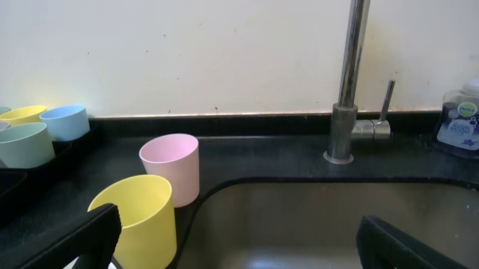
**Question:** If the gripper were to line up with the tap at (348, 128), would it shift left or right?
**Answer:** Right, no doubt.

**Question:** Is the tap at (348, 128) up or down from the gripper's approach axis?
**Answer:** It's down in the gripper's frame.

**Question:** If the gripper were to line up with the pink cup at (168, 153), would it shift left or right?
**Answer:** Left, no doubt.

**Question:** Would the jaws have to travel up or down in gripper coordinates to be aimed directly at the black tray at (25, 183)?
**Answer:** The gripper should go down.

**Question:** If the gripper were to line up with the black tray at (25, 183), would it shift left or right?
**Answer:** Left, no doubt.

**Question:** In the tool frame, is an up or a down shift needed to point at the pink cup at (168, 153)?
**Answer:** You'd move down.

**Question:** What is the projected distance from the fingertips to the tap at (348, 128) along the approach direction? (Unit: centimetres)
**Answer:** About 27.5 centimetres.

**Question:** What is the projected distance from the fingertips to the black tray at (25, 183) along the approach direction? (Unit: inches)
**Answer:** About 7.8 inches.

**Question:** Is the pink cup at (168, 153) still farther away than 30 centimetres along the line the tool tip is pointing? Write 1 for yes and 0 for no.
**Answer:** 0

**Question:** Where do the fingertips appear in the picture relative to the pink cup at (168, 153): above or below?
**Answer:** The fingertips appear below the pink cup at (168, 153) in the picture.

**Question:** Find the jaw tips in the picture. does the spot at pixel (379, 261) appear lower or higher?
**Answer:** In the picture, the spot at pixel (379, 261) appears lower than the jaw tips.

